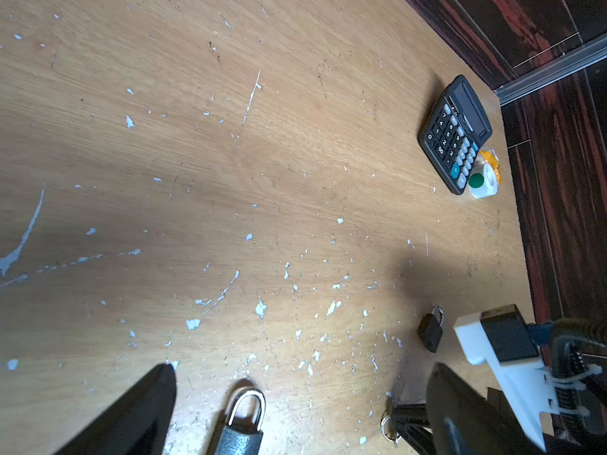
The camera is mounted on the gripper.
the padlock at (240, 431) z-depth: 17.3 centimeters.
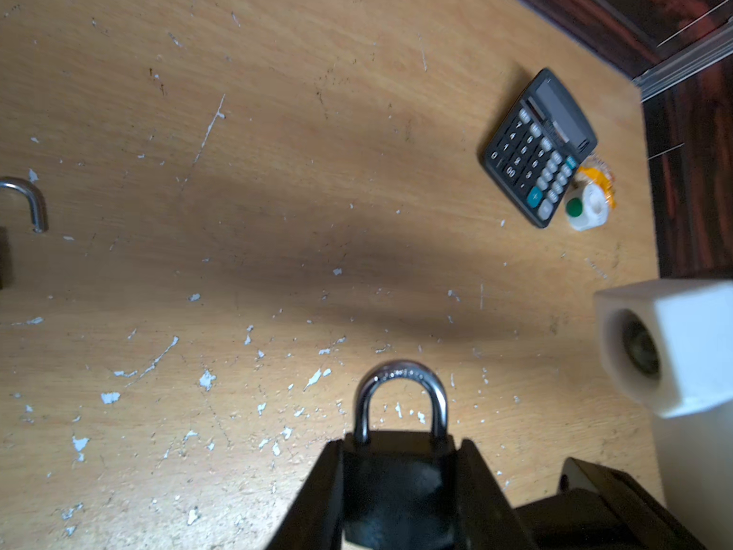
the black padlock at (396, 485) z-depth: 7.6 centimeters.
